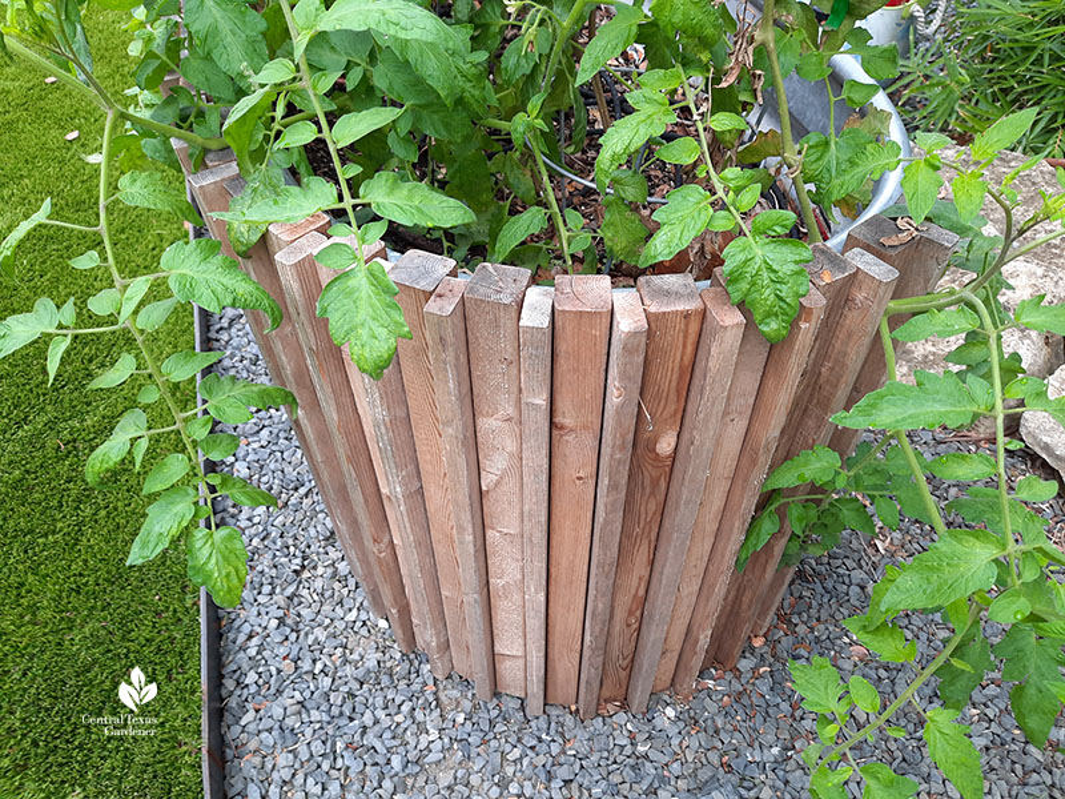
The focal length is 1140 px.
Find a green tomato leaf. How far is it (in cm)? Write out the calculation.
Pixel: (913, 405)
Endpoints: (832, 417), (972, 397)
Apparent size = sqrt((972 - 832)^2 + (417 - 397)^2) = 141 px
Real size: about 10.0 cm
Depth = focal length * real size / apparent size = 1140 * 10.0 / 141 = 80.9 cm
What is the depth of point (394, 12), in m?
0.760
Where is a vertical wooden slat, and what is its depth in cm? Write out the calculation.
Pixel: (292, 369)
Endpoints: (220, 165), (380, 613)
Apparent size = sqrt((380 - 220)^2 + (613 - 165)^2) = 476 px
Real size: about 44.1 cm
Depth = focal length * real size / apparent size = 1140 * 44.1 / 476 = 105.6 cm
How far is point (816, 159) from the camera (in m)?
0.892
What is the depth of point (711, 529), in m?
1.037
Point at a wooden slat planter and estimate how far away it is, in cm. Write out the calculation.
Pixel: (567, 452)
Endpoints: (306, 452), (850, 446)
Apparent size = sqrt((850 - 306)^2 + (452 - 446)^2) = 544 px
Real size: about 46.8 cm
Depth = focal length * real size / apparent size = 1140 * 46.8 / 544 = 98.1 cm
